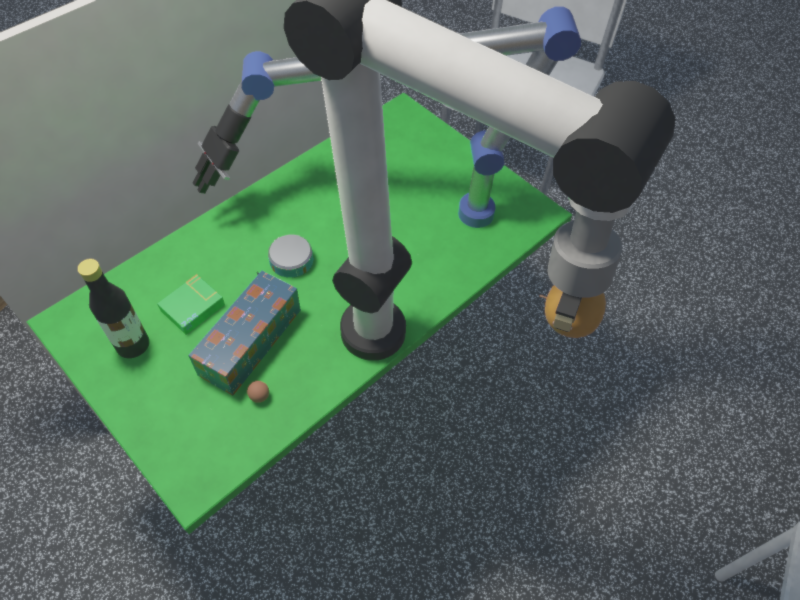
<question>What is the depth value of the can at x=290, y=256? In meters, please. Tell me briefly.</question>
<answer>Looks like 1.32 meters.</answer>
<question>What's the distance from my viewpoint to the point at x=683, y=243? In meters, please. Answer in a sentence.</question>
<answer>That's 2.51 meters.</answer>
<question>The point at x=793, y=99 further away than the box at x=245, y=332? True or false?</question>
<answer>True</answer>
<question>Depth of the point at x=393, y=344 from the viewer? In meters, please. Tell me briefly.</question>
<answer>Estimated at 1.22 meters.</answer>
<question>Relative to the camera, is the bottle at x=114, y=312 nearer than the point at x=799, y=68? True or false?</question>
<answer>True</answer>
